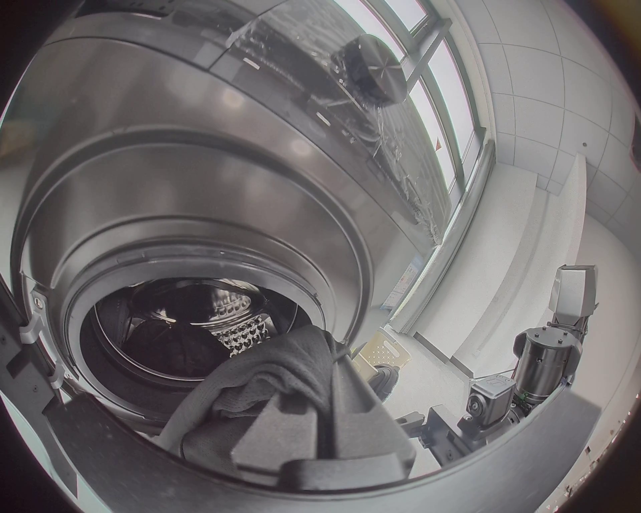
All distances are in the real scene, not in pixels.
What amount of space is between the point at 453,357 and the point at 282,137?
9.311 feet

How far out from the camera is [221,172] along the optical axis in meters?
0.088

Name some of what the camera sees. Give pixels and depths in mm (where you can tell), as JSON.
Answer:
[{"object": "cream basket", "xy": [381, 347], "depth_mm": 801}, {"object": "dial", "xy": [373, 67]}, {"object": "hinge", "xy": [32, 327]}, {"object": "dark garment", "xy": [267, 367]}, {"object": "label", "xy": [403, 283], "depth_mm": 283}]

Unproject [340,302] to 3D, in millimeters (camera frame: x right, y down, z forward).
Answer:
(26, 60, 219)

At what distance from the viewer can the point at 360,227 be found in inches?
6.36

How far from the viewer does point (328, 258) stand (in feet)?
0.556

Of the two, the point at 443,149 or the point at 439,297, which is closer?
the point at 443,149

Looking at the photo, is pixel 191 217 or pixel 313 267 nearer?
pixel 191 217

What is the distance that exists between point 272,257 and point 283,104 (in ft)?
0.345

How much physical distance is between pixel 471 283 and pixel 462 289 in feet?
0.407

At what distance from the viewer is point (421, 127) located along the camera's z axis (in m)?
0.145

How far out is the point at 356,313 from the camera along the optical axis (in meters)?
0.256

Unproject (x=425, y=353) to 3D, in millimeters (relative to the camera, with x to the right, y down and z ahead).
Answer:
(1256, 1164, 1704)

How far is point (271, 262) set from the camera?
0.132m

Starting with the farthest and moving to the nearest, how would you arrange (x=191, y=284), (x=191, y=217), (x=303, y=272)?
1. (x=191, y=284)
2. (x=303, y=272)
3. (x=191, y=217)

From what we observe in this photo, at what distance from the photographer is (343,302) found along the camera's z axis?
0.223 metres

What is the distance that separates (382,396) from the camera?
1.624 feet

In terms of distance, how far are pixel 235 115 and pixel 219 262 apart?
0.088 metres
